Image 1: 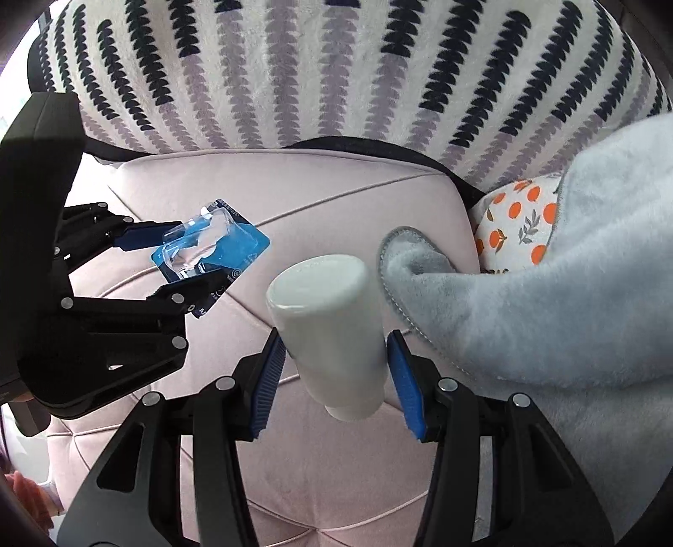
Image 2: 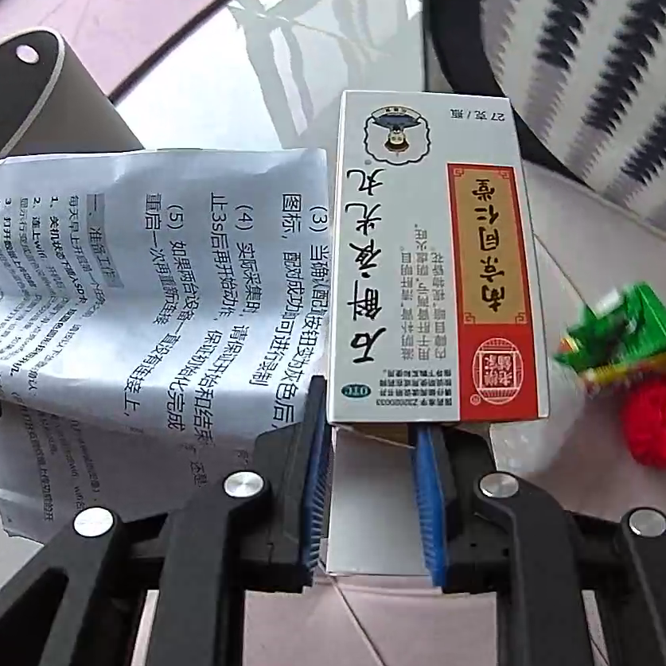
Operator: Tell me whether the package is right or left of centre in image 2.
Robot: Right
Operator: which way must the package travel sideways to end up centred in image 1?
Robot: Right
